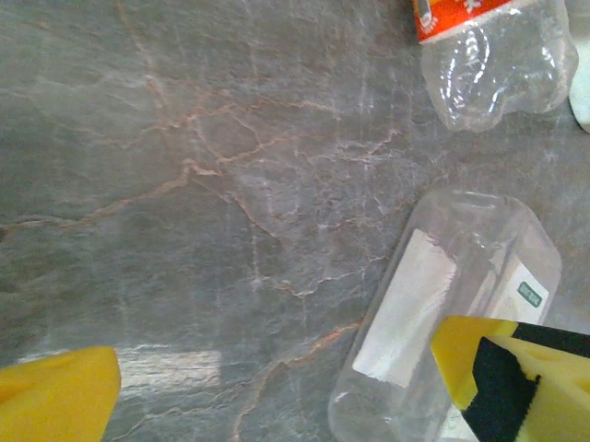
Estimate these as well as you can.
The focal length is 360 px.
Wiping the photo from its right edge toward its left edge, which gets reached sooner, the white label located at <396, 340> or the bottle located at <492, 273>? Answer: the bottle
After the wrist spins the camera 180 degrees about its viewing axis, where does the white label located at <396, 340> appear, left or right? Answer: left
Moving the bottle located at <492, 273> which way, left or right, would make it more off-centre in the picture? Answer: right
Scanning this photo from bottom to top, which do you reach first, the bottle located at <492, 273> or the white label located at <396, 340>? Answer: the white label
